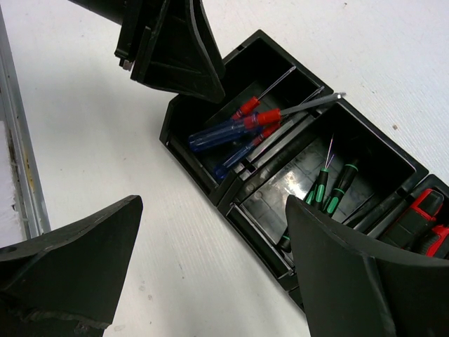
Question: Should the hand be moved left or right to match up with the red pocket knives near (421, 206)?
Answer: Right

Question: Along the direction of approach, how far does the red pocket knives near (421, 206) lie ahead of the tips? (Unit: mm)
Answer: Approx. 39 millimeters

